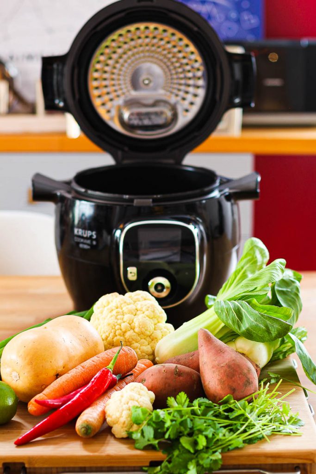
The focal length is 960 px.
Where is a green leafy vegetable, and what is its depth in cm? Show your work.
Position in the image: (248, 310)
Endpoints: (157, 360), (300, 279)
Span in the image = √((300 − 157)² + (360 − 279)²) = 164 px
Physical span ≈ 23.1 cm
Depth = focal length × physical span / span in the image = 960 × 23.1 / 164 = 135.2 cm
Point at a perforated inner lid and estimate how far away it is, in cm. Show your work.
Position in the image: (146, 79)
Endpoints: (89, 73), (205, 87)
Span in the image = √((205 − 89)² + (87 − 73)²) = 117 px
Physical span ≈ 20.3 cm
Depth = focal length × physical span / span in the image = 960 × 20.3 / 117 = 166.6 cm
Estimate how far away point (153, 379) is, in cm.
122.0
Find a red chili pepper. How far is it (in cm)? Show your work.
Position in the image: (72, 405)
Endpoints: (17, 445), (122, 346)
Span in the image = √((122 − 17)² + (445 − 346)²) = 144 px
Physical span ≈ 18.1 cm
Depth = focal length × physical span / span in the image = 960 × 18.1 / 144 = 120.7 cm
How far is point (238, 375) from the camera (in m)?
1.204
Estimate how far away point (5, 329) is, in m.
1.543
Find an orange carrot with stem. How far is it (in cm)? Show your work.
Position in the image: (84, 376)
Endpoints: (27, 406), (133, 350)
Span in the image = √((133 − 27)² + (406 − 350)²) = 120 px
Physical span ≈ 15.7 cm
Depth = focal length × physical span / span in the image = 960 × 15.7 / 120 = 125.6 cm
